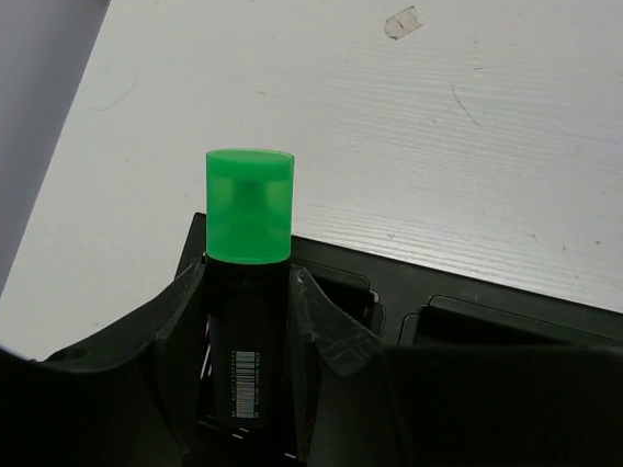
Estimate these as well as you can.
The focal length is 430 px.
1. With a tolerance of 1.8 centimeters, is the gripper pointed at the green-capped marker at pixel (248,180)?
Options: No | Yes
No
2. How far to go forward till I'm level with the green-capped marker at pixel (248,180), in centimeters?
0.9 centimeters
